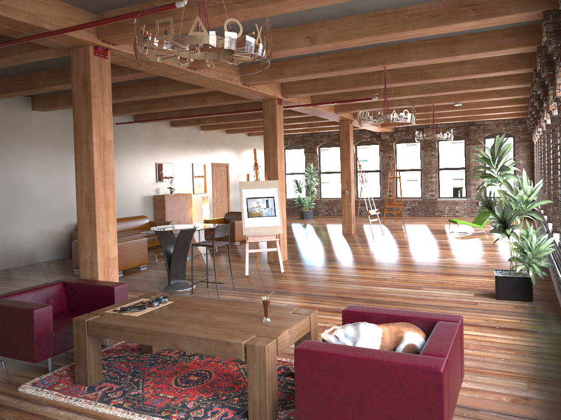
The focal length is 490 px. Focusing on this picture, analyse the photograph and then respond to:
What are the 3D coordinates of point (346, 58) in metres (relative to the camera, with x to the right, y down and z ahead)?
(0.94, -1.84, 6.93)

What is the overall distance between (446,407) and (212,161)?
44.6ft

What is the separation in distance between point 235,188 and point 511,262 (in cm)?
1173

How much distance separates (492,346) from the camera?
4.49m

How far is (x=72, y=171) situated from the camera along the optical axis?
10.8 m

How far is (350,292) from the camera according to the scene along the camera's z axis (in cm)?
668

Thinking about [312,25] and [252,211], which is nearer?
[312,25]

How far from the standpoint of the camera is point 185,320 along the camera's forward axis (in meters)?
3.73

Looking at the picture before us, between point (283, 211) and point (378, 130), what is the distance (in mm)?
8244

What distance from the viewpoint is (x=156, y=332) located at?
3.50 metres

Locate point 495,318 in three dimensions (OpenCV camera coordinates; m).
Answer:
(2.37, 1.44, 5.36)

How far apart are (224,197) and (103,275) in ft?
36.6

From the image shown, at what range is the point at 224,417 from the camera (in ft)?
10.7

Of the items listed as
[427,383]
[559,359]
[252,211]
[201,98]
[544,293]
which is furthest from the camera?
[201,98]

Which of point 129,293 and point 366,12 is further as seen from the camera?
point 129,293

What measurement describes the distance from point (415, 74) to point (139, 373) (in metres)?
6.18

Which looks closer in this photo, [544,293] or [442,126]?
[544,293]

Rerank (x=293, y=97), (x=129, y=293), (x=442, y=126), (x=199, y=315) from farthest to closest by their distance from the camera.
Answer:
(x=442, y=126), (x=293, y=97), (x=129, y=293), (x=199, y=315)

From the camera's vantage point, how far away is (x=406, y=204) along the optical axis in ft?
56.5

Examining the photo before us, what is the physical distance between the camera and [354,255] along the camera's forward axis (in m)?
9.76

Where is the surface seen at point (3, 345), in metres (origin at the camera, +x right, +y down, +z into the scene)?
(-2.38, 1.36, 4.17)

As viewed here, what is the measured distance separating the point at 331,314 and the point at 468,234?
7.85 meters

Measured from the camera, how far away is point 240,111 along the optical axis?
10.4 meters
